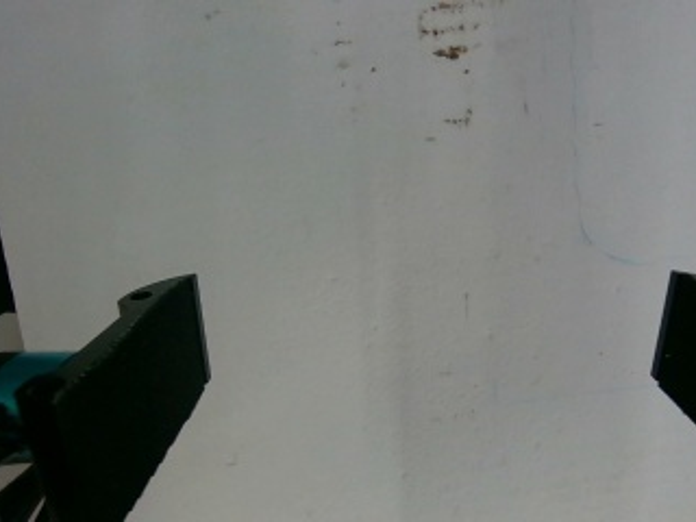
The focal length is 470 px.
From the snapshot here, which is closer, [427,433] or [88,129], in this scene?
[88,129]

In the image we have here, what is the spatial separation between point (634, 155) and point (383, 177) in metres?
0.133

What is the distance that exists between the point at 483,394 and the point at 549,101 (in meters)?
0.163

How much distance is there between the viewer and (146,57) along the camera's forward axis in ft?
0.791

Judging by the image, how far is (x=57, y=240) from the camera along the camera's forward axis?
25.8cm

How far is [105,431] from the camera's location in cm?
6.9

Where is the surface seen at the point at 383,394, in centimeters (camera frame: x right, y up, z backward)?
(2.1, -7.5, -26.6)

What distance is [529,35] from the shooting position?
0.763 feet

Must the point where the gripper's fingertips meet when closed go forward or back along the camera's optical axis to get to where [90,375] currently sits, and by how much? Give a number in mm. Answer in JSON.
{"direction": "back", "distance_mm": 45}

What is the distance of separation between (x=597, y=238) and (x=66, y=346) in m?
0.296

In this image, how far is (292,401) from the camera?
0.881 feet

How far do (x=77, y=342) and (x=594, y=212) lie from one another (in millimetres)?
290

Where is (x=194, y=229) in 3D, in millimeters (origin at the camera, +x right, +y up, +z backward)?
(-80, 17, -254)

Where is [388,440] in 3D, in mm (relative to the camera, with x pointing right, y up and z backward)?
(23, -103, -270)

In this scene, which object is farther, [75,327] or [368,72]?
[75,327]

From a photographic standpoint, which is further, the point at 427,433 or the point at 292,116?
the point at 427,433

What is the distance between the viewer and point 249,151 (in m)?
0.247

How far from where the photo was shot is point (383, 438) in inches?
10.63

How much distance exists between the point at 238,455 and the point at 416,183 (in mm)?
184

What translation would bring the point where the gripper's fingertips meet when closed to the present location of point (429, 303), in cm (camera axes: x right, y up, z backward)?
(2.9, -1.7, -14.5)

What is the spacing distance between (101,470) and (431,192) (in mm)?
206

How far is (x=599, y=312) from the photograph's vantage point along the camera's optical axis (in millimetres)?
254

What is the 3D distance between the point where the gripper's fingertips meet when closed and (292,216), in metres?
0.150

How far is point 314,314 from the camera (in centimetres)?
26.0

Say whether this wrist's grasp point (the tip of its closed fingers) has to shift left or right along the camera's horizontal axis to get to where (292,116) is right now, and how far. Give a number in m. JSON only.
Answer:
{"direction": "left", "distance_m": 0.044}
